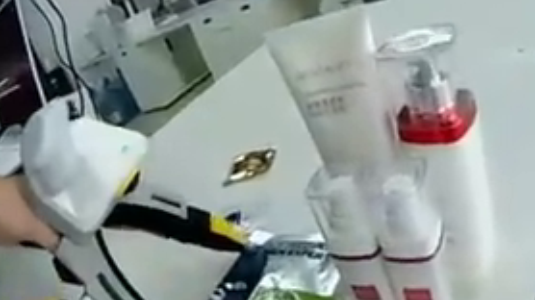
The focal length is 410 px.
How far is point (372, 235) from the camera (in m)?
0.188
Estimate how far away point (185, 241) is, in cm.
31.9
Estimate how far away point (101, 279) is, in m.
0.228
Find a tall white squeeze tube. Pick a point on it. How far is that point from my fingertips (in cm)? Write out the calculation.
Where the fingertips would meet: at (335, 291), depth: about 12.8 cm
Tall white squeeze tube: at (326, 54), depth: about 20.8 cm
Ahead = object depth - fingertip depth = 20.8 - 12.8 = 8.0 cm
Right of the fingertips: about 0.2 cm
Down from the fingertips: about -9.3 cm
Distance = sqrt(ahead^2 + right^2 + down^2) = sqrt(8.0^2 + 0.2^2 + (-9.3)^2) = 12.3 cm
